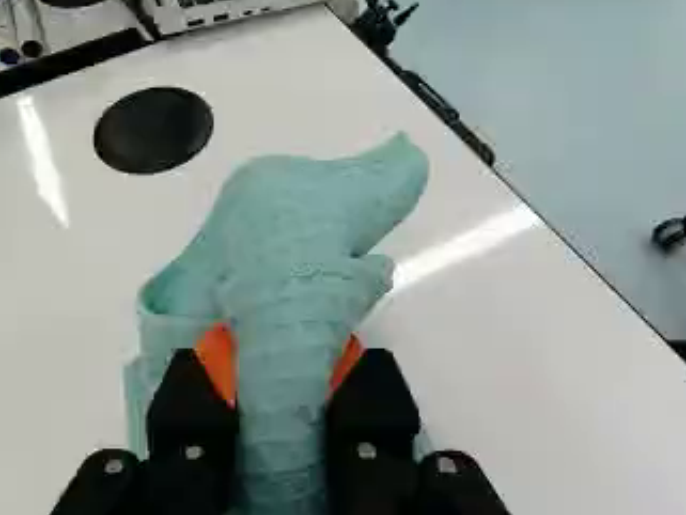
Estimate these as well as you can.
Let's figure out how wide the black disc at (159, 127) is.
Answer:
8.7 cm.
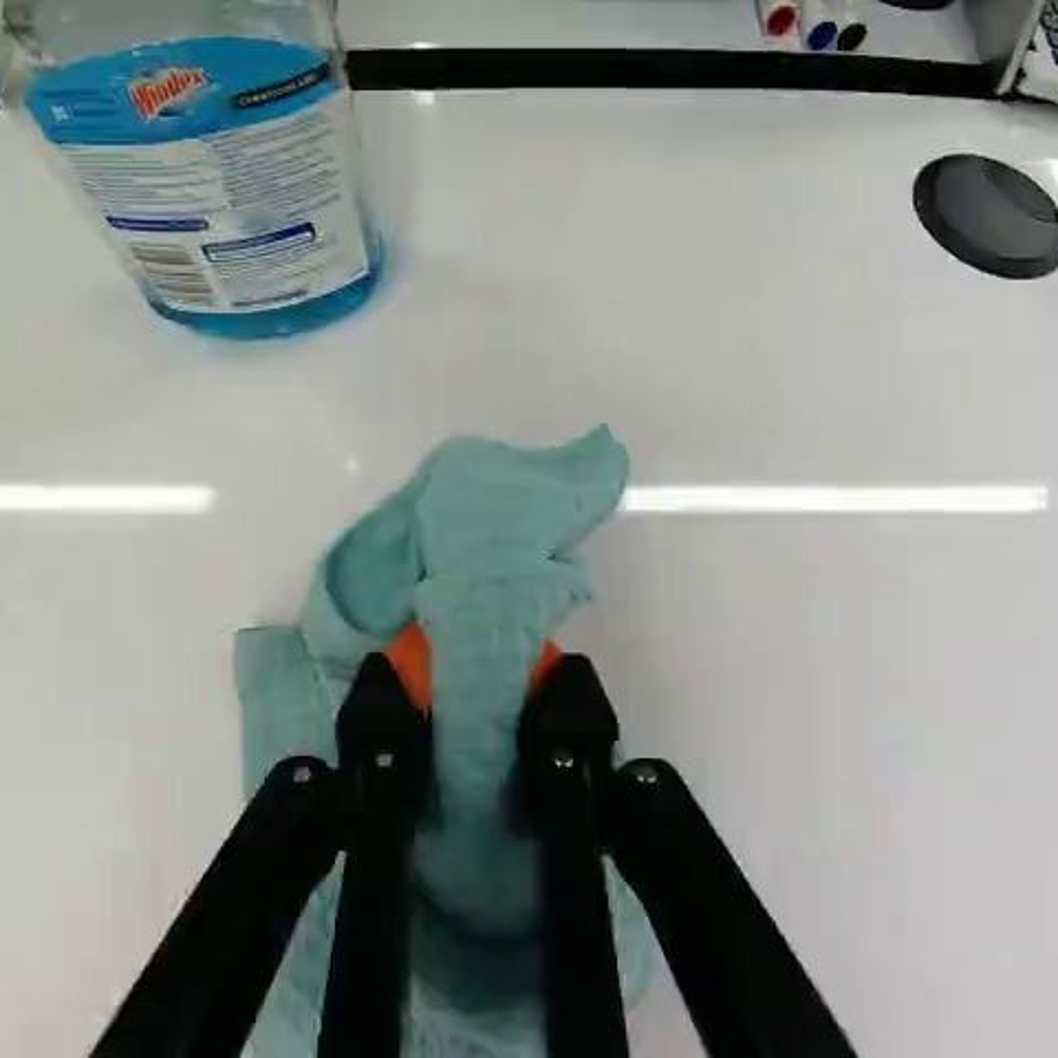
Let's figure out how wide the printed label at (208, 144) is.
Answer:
9.2 cm.
